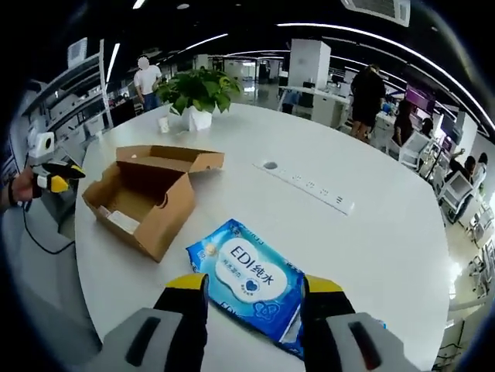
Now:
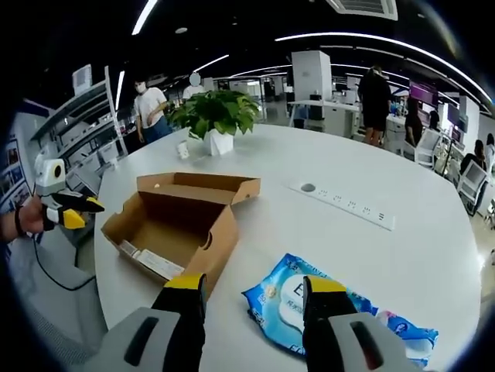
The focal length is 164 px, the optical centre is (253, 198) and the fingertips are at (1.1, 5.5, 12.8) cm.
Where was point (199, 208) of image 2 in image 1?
[164, 176]
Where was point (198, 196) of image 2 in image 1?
[164, 165]
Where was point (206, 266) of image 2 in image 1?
[161, 224]
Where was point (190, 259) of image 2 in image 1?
[145, 215]
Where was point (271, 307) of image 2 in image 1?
[209, 263]
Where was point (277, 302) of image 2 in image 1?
[215, 260]
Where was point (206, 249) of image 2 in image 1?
[162, 209]
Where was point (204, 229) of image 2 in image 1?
[163, 192]
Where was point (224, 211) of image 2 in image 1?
[182, 177]
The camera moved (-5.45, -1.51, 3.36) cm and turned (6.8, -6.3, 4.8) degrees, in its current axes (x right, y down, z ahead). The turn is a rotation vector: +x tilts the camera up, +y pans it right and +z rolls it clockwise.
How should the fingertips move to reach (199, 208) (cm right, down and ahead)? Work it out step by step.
Same point in image 1: (164, 176)
Lens distortion: too large to triangulate
Depth ≈ 30.1 cm
Right of the camera ≈ -10.5 cm
Down from the camera ≈ 1.9 cm
From the fingertips = (right, down, depth) − fingertips = (-10.5, 1.9, 30.1) − (1.1, 5.5, 12.8) = (-11.6, -3.6, 17.3) cm
Between the fingers? no
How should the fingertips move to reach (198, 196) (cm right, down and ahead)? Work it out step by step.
Same point in image 1: (164, 165)
Lens distortion: too large to triangulate
Depth ≈ 31.9 cm
Right of the camera ≈ -11.3 cm
Down from the camera ≈ -0.5 cm
From the fingertips = (right, down, depth) − fingertips = (-11.3, -0.5, 31.9) − (1.1, 5.5, 12.8) = (-12.4, -6.0, 19.1) cm
Between the fingers? no
